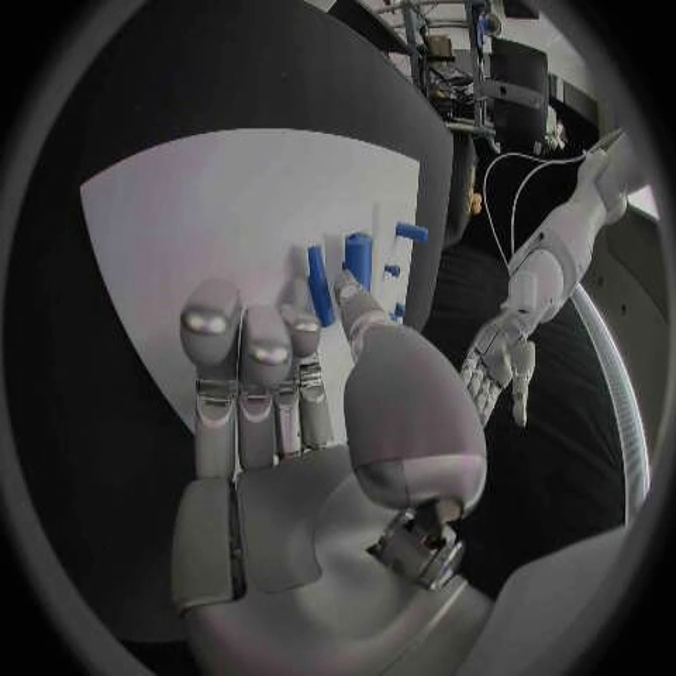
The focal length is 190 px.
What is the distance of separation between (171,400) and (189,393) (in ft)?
0.043

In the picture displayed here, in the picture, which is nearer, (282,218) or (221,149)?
(221,149)

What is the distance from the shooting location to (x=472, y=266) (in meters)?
1.898

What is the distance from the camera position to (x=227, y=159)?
7.6cm

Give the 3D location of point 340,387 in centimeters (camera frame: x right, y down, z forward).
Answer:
(1.0, 5.6, 25.5)

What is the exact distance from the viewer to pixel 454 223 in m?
1.096

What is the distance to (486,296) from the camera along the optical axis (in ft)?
4.973

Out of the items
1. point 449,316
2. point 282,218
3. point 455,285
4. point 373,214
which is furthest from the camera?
point 455,285

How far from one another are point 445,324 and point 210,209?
4.803 ft

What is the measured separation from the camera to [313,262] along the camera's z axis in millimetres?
131

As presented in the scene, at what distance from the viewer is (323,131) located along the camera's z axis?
0.376 ft

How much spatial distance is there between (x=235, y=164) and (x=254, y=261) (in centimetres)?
5.0

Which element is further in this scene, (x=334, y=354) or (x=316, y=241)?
(x=334, y=354)

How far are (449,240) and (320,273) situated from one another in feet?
4.618

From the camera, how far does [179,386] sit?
9.4cm

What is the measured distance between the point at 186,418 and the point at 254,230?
0.366 ft

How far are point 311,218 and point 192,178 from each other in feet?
0.288

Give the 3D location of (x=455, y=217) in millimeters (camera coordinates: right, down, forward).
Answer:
(870, -679, 1076)

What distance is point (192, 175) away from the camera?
0.216 ft

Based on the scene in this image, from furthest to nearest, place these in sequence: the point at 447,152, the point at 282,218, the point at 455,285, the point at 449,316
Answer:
1. the point at 455,285
2. the point at 449,316
3. the point at 447,152
4. the point at 282,218

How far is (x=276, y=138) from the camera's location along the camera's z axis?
9.1 centimetres

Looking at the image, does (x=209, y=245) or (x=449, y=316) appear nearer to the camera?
(x=209, y=245)

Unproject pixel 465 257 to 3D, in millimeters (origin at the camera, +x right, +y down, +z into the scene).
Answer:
(1748, -845, 2056)
